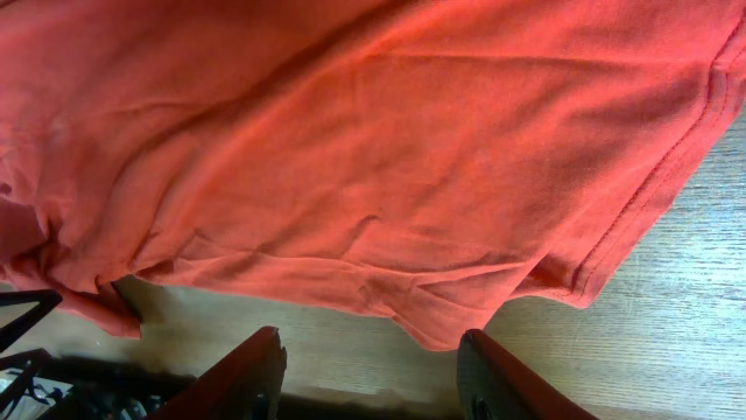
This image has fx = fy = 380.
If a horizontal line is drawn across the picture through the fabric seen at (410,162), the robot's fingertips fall below it.
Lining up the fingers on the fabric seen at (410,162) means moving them 0.9 inches right and 0.3 inches up.
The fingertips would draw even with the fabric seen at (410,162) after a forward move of 5.1 inches.
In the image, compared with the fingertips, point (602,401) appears lower.
